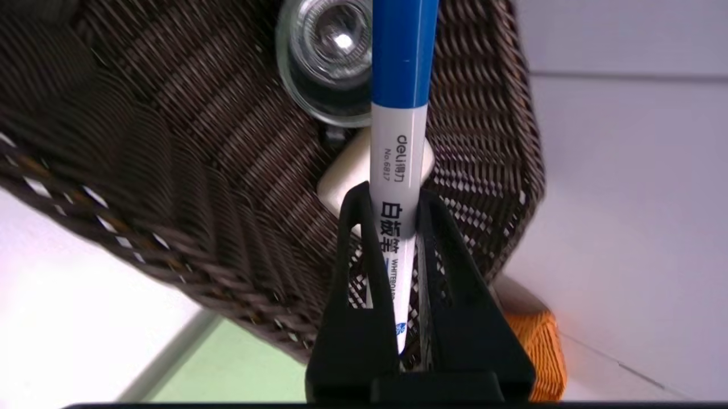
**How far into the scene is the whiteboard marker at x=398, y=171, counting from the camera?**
11.3 cm.

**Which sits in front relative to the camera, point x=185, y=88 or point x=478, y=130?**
Point x=185, y=88.

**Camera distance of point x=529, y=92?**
22.1 cm.

